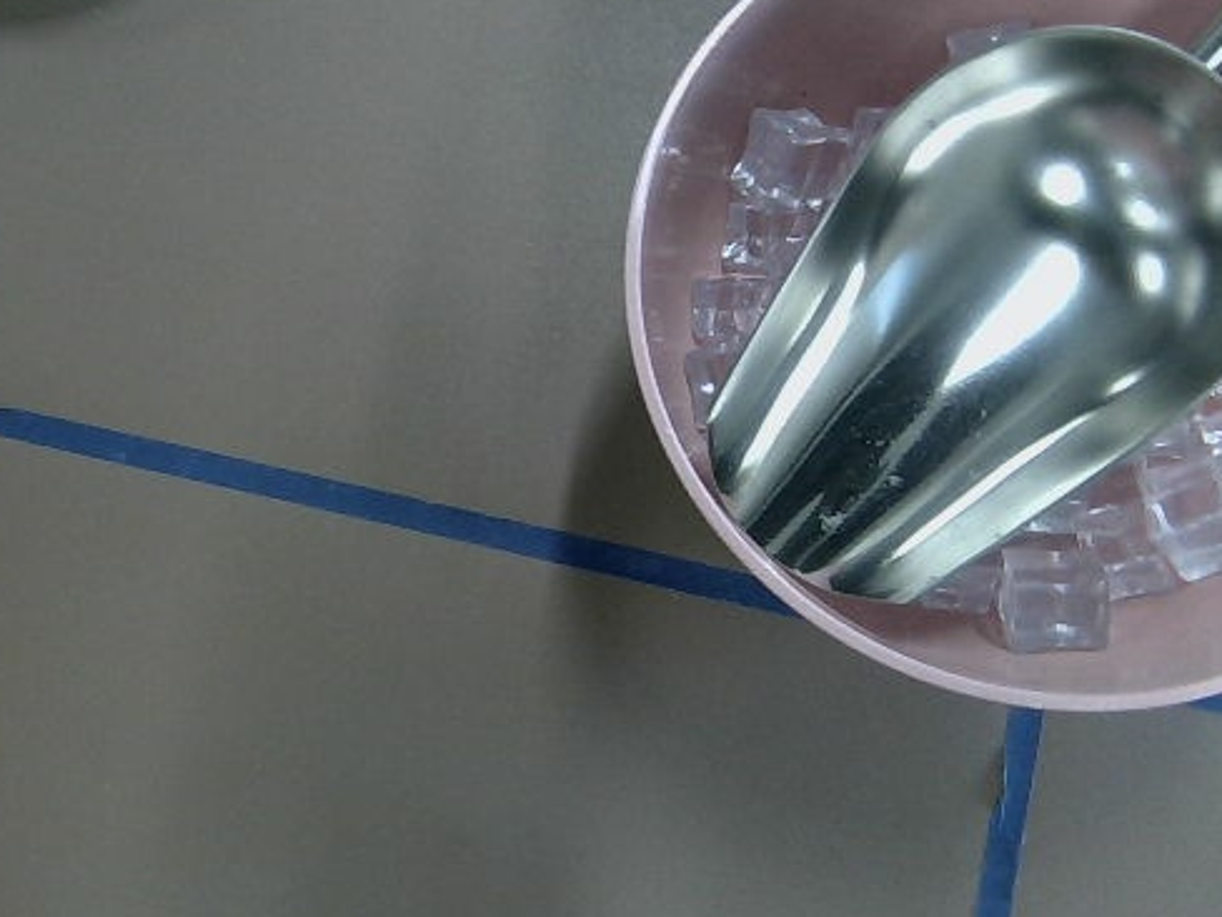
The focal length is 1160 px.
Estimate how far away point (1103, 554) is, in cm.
30.8
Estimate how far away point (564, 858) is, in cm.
34.8
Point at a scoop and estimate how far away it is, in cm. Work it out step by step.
Pixel: (1045, 256)
Endpoints: (940, 76), (1174, 416)
Apparent size = √((1174 - 940)² + (416 - 76)²) = 413 px
Physical size ≈ 9.7 cm
Distance = focal length · physical size / apparent size = 1160 · 9.7 / 413 = 27.2 cm
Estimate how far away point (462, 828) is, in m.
0.350
